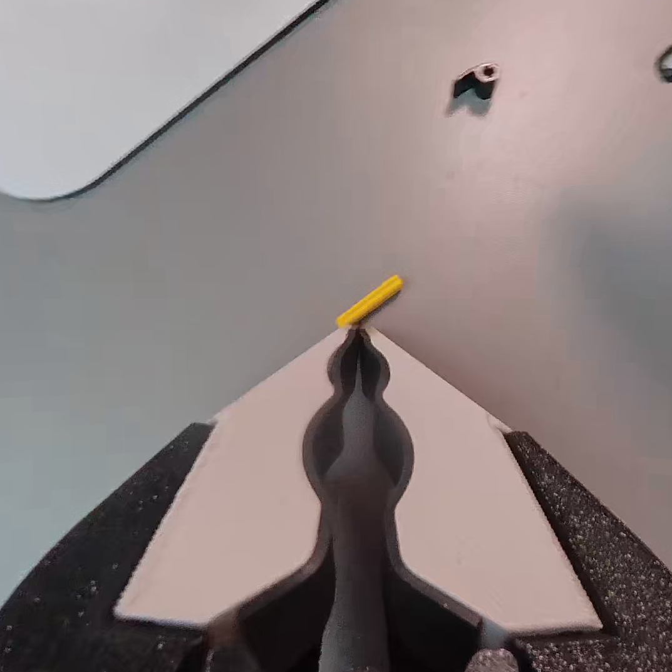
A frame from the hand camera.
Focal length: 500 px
The point at (651, 567) — depth? (Unit: centimeters) Answer in a sentence.

From where the picture was taken, the point at (651, 567) is about 6.6 centimetres away.

The point at (434, 161) — depth? (Unit: centimeters) Answer in a sentence.

From where the picture was taken, the point at (434, 161) is about 17.2 centimetres away.

The point at (69, 401) — depth? (Unit: centimeters) Answer in a sentence.

From where the picture was taken, the point at (69, 401) is about 16.1 centimetres away.

The point at (375, 563) — depth? (Unit: centimeters) Answer in a sentence.

From where the picture was taken, the point at (375, 563) is about 13.6 centimetres away.

The point at (203, 162) — depth? (Unit: centimeters) Answer in a sentence.

From where the picture was taken, the point at (203, 162) is about 18.2 centimetres away.

The point at (595, 186) — depth? (Unit: centimeters) Answer in a sentence.

From where the picture was taken, the point at (595, 186) is about 16.2 centimetres away.

